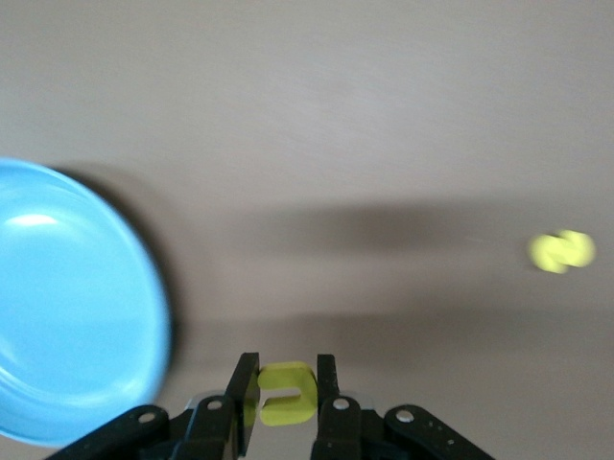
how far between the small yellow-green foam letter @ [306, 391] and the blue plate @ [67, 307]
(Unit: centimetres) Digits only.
19.7
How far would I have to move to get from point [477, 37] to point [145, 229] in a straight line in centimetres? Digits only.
22.7
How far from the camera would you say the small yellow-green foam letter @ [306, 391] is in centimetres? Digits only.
15.1
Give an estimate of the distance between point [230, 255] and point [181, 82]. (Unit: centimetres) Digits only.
11.0
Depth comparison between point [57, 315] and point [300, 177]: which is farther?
point [57, 315]
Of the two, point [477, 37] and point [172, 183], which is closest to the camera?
point [477, 37]
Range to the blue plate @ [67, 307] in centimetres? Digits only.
25.5
